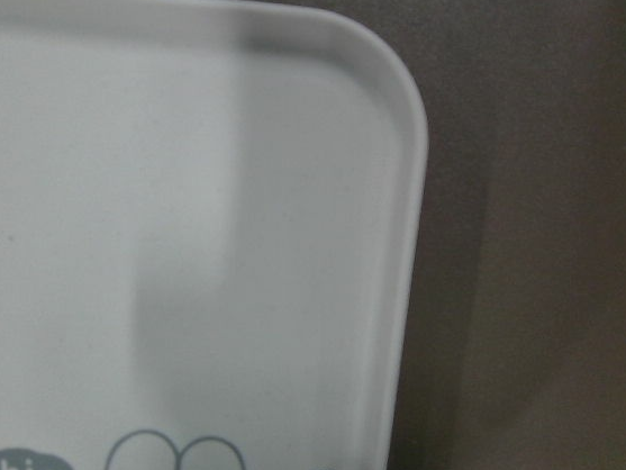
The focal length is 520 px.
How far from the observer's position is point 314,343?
0.151m

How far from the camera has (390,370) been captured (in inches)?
5.80

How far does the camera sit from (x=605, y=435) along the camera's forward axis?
0.485ft

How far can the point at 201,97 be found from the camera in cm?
14.6

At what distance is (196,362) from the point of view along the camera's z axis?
0.502 feet

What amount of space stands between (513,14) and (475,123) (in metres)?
0.031

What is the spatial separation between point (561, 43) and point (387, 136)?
0.054m

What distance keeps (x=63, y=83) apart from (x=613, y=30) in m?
0.154

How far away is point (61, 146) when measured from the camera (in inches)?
5.88

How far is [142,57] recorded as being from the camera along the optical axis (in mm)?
146

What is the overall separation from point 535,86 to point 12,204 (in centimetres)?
15.2

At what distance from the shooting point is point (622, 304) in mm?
145

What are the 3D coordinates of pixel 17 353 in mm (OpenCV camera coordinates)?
(-87, 35, 155)

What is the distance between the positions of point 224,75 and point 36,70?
5.4cm

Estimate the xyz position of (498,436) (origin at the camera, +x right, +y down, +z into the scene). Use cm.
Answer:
(5.3, 5.8, 14.9)

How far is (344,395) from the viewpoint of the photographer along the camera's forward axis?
0.498 ft

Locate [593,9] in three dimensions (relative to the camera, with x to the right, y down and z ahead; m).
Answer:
(0.077, -0.061, 0.139)

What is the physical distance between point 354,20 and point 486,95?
0.042 metres
